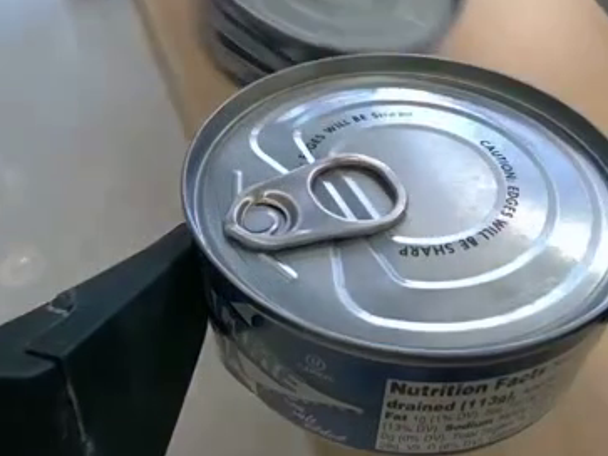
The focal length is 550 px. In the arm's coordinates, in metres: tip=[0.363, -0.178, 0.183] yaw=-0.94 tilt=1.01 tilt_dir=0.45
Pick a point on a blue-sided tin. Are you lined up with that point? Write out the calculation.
Blue-sided tin: at (417, 212)
Where the gripper would land if lowered straight down: (421, 254)
Gap right in the picture ~ -0.007 m
Gap up in the picture ~ -0.001 m
Picture right, in the arm's axes = (cos(yaw), sin(yaw)) = (cos(-0.94), sin(-0.94)) = (0.590, -0.808)
Picture up, in the arm's axes = (-sin(yaw), cos(yaw)) = (0.808, 0.590)
Move = gap right * picture right + gap up * picture up = -0.007 * (0.590, -0.808) + (-0.001) * (0.808, 0.590) = (-0.005, 0.005) m
Goal = tip + move = (0.363, -0.178) + (-0.005, 0.005) = (0.358, -0.173) m
Distance to move = sqrt((-0.005)**2 + 0.005**2) = 0.007 m
Lined up (within 0.02 m)? 0.007 < 0.02, so yes
